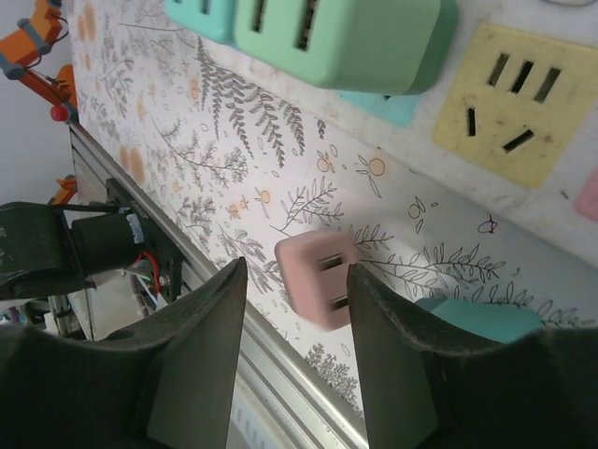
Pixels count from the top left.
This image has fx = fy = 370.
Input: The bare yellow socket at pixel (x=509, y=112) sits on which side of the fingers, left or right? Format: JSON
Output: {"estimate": "right"}
